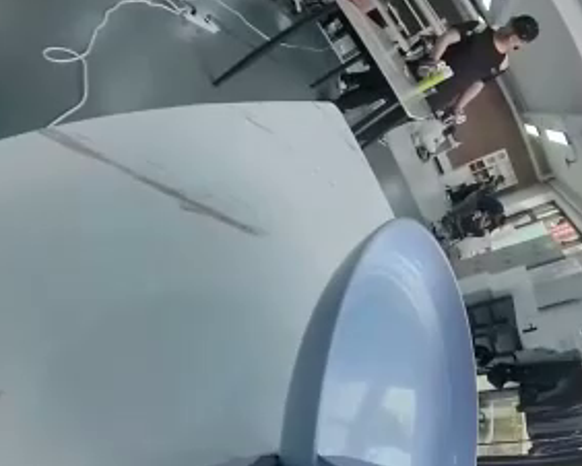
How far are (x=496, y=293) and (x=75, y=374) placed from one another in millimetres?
4480

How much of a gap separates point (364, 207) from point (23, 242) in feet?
1.34

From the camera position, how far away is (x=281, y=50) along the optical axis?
2490 mm

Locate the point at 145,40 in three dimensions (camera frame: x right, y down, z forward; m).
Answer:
(-0.676, -0.956, 1.371)

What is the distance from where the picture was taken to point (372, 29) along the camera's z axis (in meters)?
1.62

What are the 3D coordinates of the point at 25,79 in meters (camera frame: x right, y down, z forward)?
(-0.886, -0.578, 0.866)

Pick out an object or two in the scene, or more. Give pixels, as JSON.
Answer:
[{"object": "blue plate", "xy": [397, 359]}]

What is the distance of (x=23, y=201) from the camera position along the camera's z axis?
0.14 metres

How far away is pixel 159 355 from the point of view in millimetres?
157

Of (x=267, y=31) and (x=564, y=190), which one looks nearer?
(x=267, y=31)

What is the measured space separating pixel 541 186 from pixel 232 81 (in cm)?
570.1

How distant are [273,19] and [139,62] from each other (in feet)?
6.26

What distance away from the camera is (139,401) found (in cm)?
13.7

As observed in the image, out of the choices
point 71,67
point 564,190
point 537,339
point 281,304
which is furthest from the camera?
point 564,190

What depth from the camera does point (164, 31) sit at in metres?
1.49

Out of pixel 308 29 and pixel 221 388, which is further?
pixel 308 29

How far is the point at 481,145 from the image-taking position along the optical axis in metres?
5.50

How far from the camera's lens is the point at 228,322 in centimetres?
20.2
